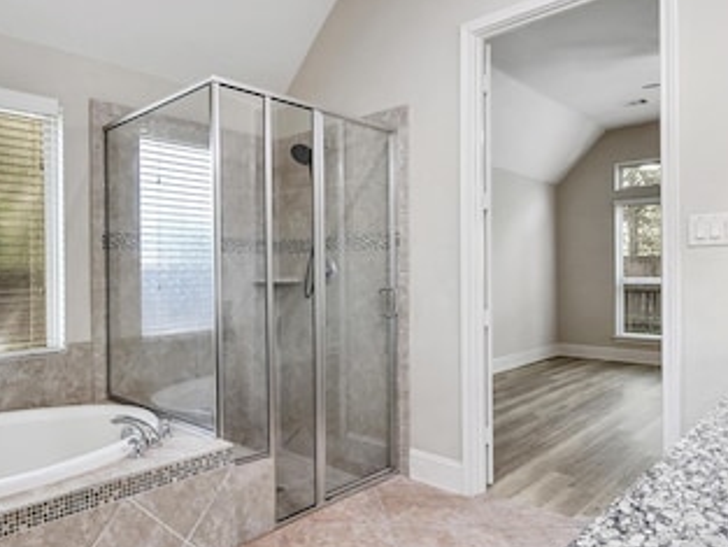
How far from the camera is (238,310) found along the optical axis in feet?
7.75

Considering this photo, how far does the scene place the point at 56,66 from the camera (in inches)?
95.1

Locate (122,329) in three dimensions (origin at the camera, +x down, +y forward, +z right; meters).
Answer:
(0.29, 2.56, -1.25)

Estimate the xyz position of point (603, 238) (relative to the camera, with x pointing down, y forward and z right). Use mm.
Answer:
(-386, 7060, 2703)

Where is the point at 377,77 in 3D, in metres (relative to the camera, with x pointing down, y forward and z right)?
(-1.06, 3.05, 0.03)

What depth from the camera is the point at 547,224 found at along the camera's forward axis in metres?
7.16

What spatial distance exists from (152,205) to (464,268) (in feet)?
5.00

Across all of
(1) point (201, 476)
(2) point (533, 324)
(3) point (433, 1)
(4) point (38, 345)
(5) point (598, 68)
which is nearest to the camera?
(1) point (201, 476)

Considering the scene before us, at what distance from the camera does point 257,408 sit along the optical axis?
2.34 meters

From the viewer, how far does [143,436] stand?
6.11 feet

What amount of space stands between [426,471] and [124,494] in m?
1.65

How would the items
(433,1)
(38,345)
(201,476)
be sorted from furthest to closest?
(433,1), (38,345), (201,476)

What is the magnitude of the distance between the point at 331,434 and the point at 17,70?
2.29 metres

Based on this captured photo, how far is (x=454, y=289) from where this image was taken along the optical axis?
275 centimetres

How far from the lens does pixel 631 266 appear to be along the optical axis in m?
6.98

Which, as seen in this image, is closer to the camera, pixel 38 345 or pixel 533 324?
pixel 38 345

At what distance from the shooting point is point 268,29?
121 inches

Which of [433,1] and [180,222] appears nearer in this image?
[180,222]

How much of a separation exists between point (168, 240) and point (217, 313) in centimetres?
45

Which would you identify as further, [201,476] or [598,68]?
[598,68]

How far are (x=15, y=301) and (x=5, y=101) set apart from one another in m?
0.91

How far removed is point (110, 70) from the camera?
263 cm

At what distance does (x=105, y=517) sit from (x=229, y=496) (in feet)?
1.72
